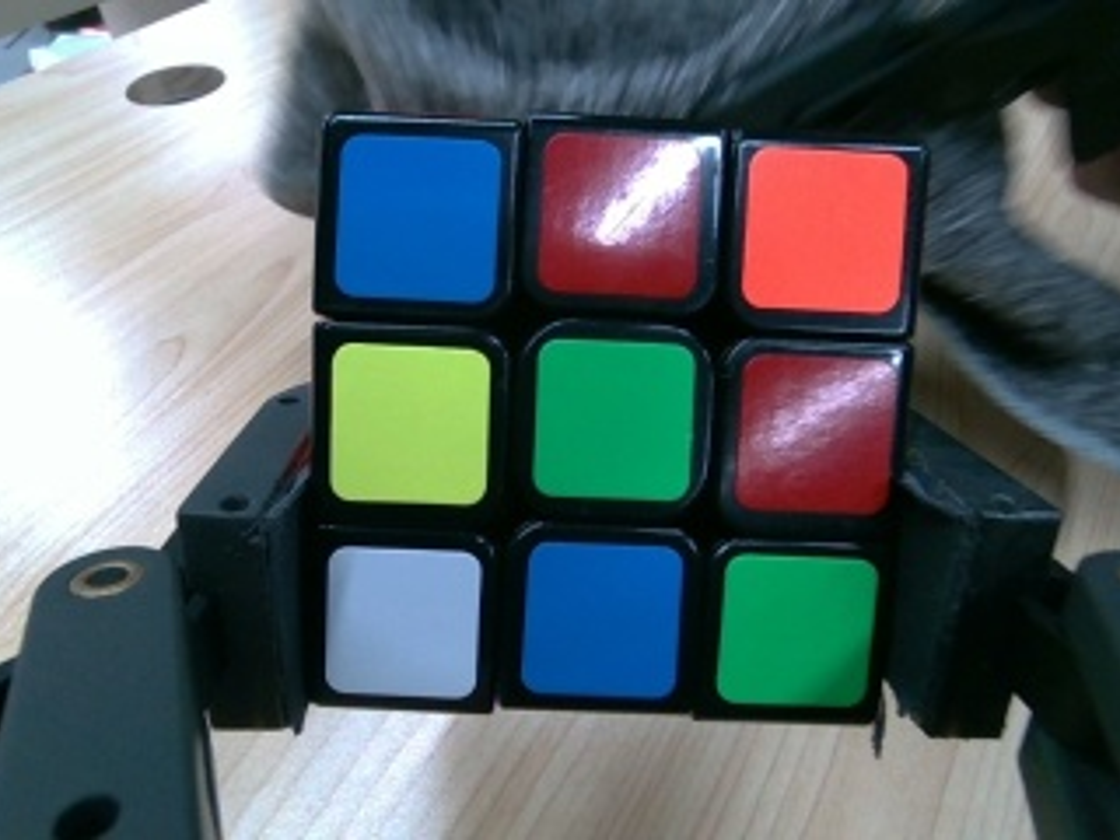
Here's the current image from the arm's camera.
1. Determine whether the multicoloured plastic puzzle cube located at (x=617, y=288) is narrower than 4 inches. (yes/no)
yes
2. Say the depth of the multicoloured plastic puzzle cube located at (x=617, y=288). (in inches) Tell me briefly.
I'd say 3.1 inches.
